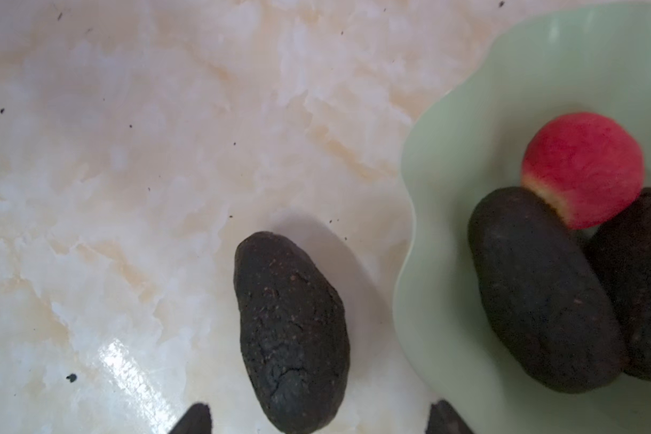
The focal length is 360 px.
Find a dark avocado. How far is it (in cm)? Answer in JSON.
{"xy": [294, 338], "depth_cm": 15.6}
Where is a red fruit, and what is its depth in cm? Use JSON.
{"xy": [582, 169], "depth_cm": 16.6}
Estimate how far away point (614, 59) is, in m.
0.175
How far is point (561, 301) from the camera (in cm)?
15.7
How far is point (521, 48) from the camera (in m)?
0.173
